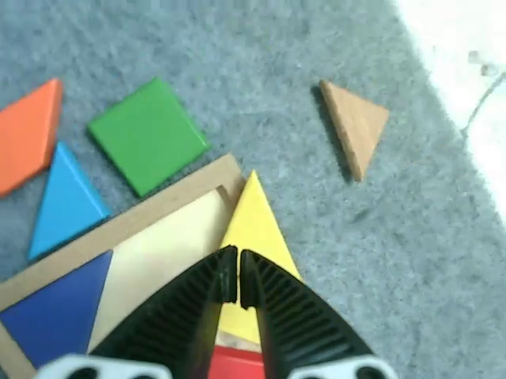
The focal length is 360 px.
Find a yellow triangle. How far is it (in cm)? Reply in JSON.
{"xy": [254, 230], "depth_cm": 15.2}
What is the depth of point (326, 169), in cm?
16.6
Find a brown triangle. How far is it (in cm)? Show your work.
Position in the image: (359, 120)
Edge pixels: (337, 132), (388, 113)
Span in pixels = √((388 - 337)² + (132 - 113)²) = 54 px
Physical span ≈ 2.4 cm
Depth = focal length · physical span / span in pixels = 360 · 2.4 / 54 = 16.0 cm
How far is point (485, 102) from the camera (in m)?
0.18
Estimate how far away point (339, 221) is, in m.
0.17
